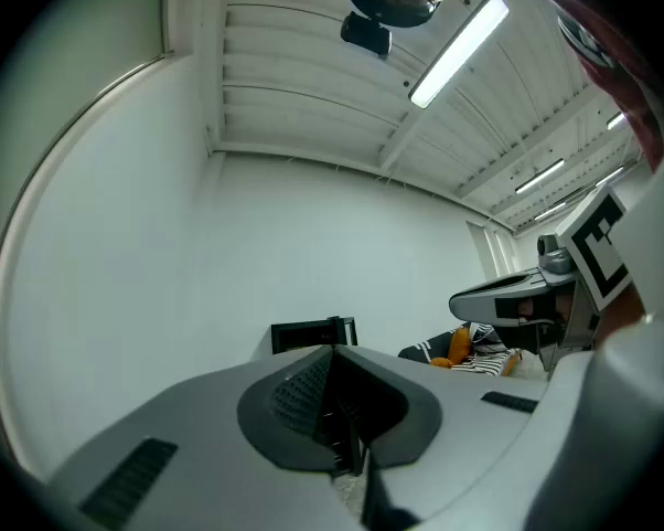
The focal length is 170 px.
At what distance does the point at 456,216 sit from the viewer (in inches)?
103.18

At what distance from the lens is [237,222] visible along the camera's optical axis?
1.35m

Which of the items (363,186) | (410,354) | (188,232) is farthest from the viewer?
(363,186)

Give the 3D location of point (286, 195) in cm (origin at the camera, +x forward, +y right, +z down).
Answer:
(161.4, -47.2, -71.8)

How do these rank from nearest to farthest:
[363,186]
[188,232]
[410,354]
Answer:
1. [188,232]
2. [410,354]
3. [363,186]

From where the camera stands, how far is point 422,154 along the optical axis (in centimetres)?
188.8

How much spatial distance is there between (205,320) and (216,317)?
0.297 ft

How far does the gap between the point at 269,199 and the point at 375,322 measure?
1.59 m

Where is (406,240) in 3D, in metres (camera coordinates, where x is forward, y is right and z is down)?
(1.977, 0.935, -0.321)

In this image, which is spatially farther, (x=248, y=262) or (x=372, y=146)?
(x=372, y=146)

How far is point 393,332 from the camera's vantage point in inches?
60.67

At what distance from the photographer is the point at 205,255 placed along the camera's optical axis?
3.863 feet

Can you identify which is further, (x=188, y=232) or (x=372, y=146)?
(x=372, y=146)

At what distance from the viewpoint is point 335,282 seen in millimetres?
1529

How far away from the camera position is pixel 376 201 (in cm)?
202.5

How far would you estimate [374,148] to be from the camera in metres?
1.83

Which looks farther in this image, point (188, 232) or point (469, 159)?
point (469, 159)

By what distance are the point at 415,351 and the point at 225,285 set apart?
6.099 feet

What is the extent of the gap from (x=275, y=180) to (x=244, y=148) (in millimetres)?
547

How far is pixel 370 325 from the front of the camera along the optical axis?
1.49 metres

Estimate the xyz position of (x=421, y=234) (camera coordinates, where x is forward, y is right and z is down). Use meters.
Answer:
(2.111, 1.236, -0.428)

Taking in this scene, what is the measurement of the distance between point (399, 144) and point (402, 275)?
59.68 inches

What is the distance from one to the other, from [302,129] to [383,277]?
188.4 centimetres
